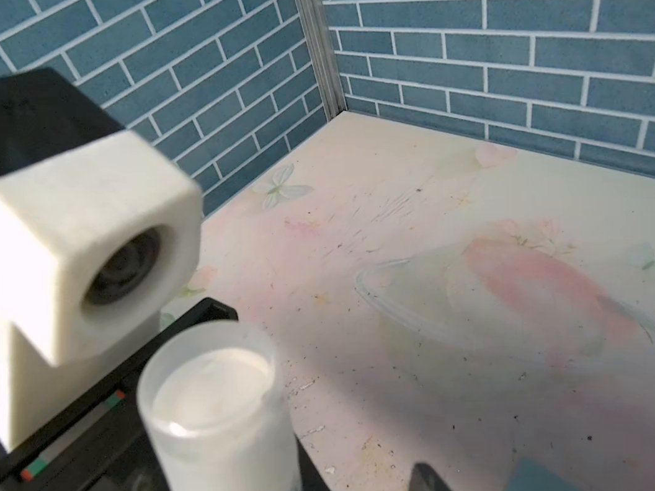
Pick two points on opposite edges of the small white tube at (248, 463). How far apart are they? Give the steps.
True span ≈ 2.4 cm
Edge pixels: (167, 480), (297, 453)
Apparent span = √((297 − 167)² + (480 − 453)²) = 133 px
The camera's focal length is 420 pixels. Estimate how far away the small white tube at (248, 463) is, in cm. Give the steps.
Distance = focal length × true span / apparent span = 420 × 2.4 / 133 = 7.6 cm
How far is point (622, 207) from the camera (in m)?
0.449
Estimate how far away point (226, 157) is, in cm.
76.7
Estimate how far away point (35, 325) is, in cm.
7.1
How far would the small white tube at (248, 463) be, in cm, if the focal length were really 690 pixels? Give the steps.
Distance = focal length × true span / apparent span = 690 × 2.4 / 133 = 12.5 cm
